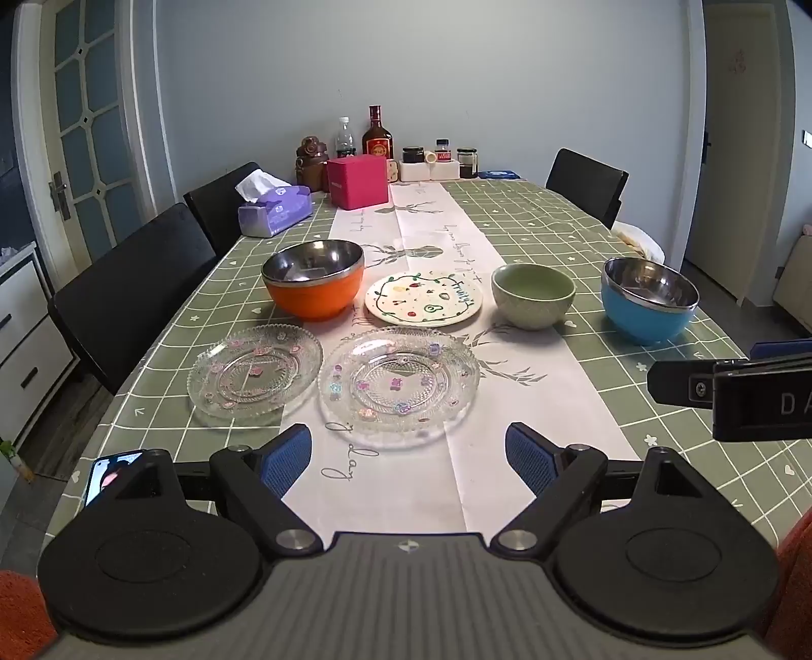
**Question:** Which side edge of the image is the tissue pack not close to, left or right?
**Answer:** right

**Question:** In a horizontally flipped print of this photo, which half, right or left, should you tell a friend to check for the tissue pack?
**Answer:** right

